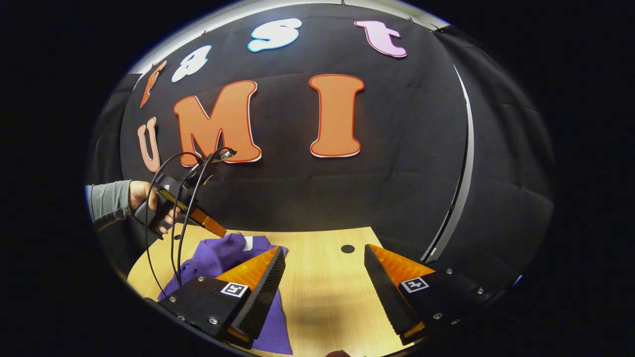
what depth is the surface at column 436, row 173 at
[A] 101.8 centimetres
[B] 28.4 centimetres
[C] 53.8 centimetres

C

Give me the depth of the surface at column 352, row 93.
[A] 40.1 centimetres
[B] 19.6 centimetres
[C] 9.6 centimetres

A

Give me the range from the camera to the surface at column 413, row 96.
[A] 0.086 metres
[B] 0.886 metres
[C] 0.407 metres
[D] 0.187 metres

C

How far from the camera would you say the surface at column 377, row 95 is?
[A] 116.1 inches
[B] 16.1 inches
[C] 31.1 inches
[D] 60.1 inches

B

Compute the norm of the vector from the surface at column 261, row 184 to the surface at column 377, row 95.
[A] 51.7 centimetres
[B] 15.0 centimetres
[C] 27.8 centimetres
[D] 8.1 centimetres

A

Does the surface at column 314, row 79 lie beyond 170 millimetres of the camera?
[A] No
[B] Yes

B

